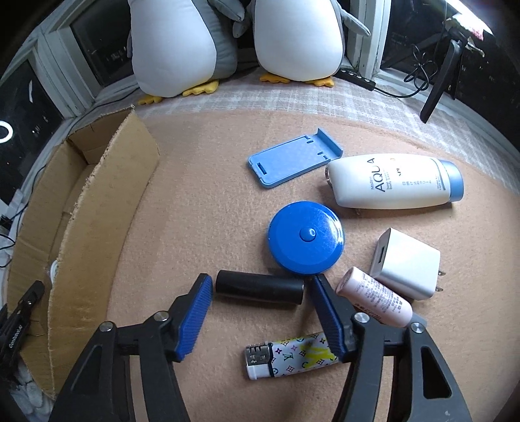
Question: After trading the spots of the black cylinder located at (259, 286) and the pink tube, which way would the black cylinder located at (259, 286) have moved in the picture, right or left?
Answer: Right.

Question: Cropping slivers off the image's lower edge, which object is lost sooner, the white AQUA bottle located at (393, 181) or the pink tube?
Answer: The pink tube.

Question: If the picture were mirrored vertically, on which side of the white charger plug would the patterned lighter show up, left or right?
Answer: Left.

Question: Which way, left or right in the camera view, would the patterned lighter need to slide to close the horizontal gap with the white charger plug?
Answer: Right.

